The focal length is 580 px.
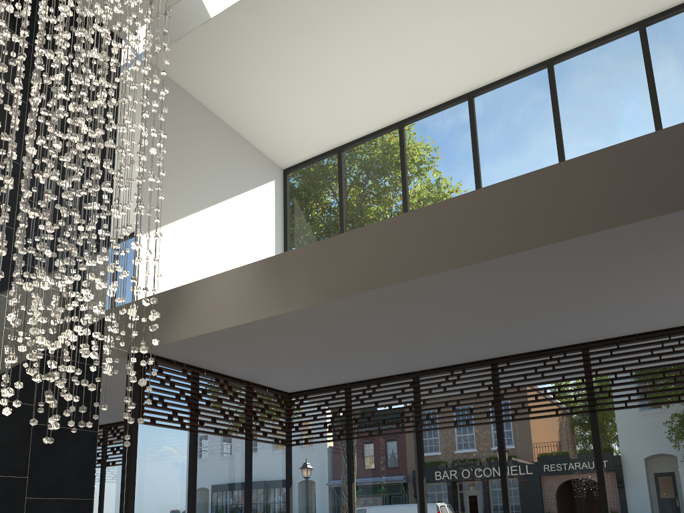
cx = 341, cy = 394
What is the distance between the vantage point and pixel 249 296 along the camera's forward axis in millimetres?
4598

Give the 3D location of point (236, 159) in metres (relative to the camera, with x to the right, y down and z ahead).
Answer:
(-1.28, -2.85, 6.98)

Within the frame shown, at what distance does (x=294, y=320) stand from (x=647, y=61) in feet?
14.2

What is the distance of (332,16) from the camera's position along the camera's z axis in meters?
5.48

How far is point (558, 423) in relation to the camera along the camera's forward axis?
5.43m

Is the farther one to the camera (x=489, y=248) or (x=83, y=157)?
(x=83, y=157)

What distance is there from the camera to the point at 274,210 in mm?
7522

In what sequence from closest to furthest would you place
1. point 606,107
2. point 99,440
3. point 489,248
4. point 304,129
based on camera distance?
point 489,248 < point 99,440 < point 606,107 < point 304,129

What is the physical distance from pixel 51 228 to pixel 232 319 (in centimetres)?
177

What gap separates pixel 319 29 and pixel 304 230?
2.37 meters

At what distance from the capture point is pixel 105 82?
13.2 ft

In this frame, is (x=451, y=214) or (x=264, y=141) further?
(x=264, y=141)

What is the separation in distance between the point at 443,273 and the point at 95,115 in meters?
2.94

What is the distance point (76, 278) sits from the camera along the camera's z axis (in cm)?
343

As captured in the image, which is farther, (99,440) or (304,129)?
(304,129)

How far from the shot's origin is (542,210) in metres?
3.45

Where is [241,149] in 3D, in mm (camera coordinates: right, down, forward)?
(-1238, -3025, 7095)

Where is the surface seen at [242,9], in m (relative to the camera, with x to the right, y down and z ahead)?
(-0.93, -3.60, 5.37)

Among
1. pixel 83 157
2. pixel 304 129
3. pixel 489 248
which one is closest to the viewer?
pixel 489 248

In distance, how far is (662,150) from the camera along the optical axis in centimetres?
314

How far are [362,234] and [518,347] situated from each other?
2.14 meters

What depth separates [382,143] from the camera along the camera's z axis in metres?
7.06

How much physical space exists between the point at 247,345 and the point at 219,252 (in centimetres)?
185
